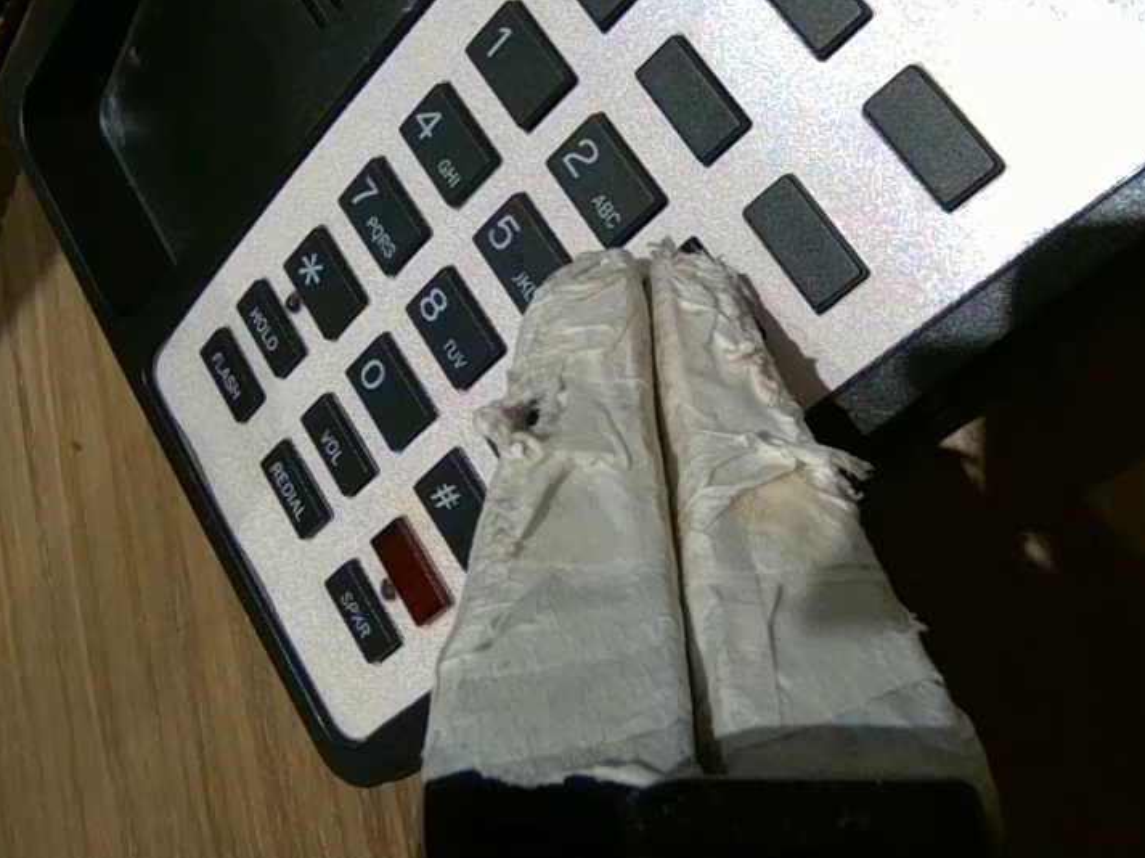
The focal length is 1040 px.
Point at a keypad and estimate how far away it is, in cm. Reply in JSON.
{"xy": [609, 187], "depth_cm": 12.8}
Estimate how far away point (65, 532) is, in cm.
24.5
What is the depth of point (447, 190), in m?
0.14
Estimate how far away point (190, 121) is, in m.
0.18
